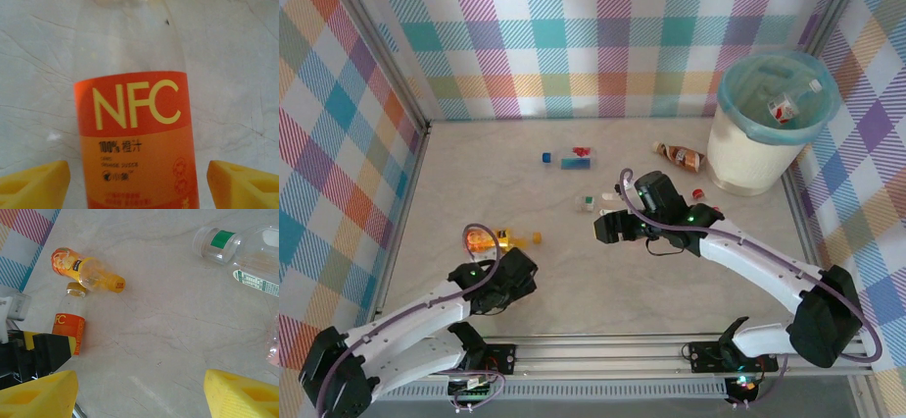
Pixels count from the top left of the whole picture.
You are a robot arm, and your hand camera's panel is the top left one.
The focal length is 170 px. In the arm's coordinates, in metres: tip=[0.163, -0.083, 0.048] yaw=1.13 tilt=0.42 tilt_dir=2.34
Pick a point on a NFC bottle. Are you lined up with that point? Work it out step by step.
NFC bottle: at (135, 131)
Going straight down, the gripper lands at: (138, 169)
Gap right in the picture ≈ -0.005 m
Gap up in the picture ≈ 0.027 m
Picture right, in the arm's axes = (cos(yaw), sin(yaw)) = (cos(1.13), sin(1.13)) = (0.427, 0.904)
Picture up, in the arm's axes = (-sin(yaw), cos(yaw)) = (-0.904, 0.427)
Move = gap right * picture right + gap up * picture up = -0.005 * (0.427, 0.904) + 0.027 * (-0.904, 0.427) = (-0.027, 0.007) m
Target = tip + move = (0.163, -0.083) + (-0.027, 0.007) = (0.136, -0.076) m
Distance to move = sqrt((-0.027)^2 + 0.007^2) = 0.028 m
Lined up (within 0.02 m)? 0.028 >= 0.02, so no
